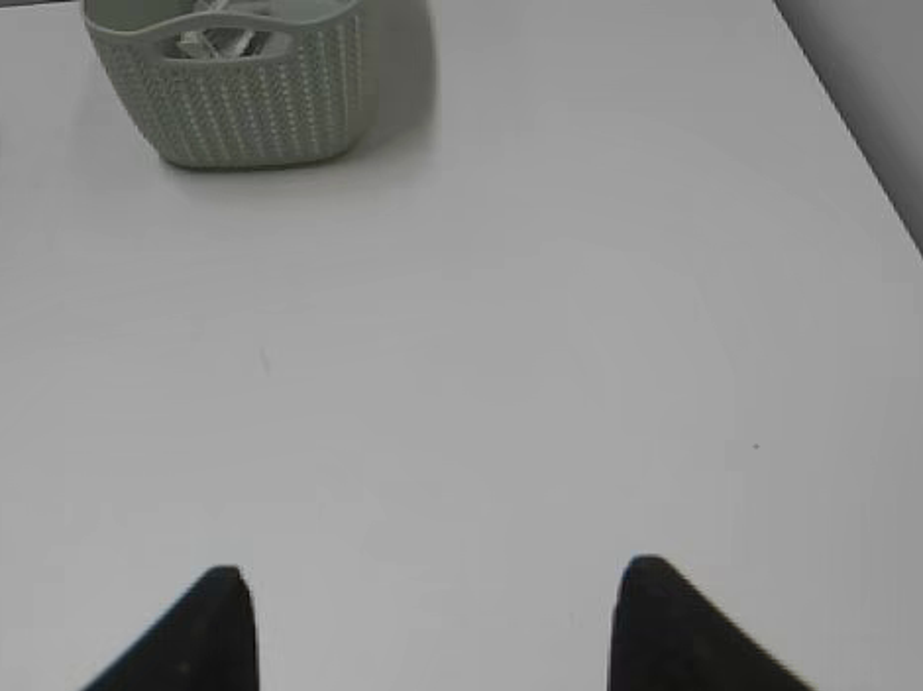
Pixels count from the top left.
1. Relative to the gripper's current aim, how far over and up or down is the basket seen at (230, 81)?
Move 93 millimetres to the left and 35 millimetres up.
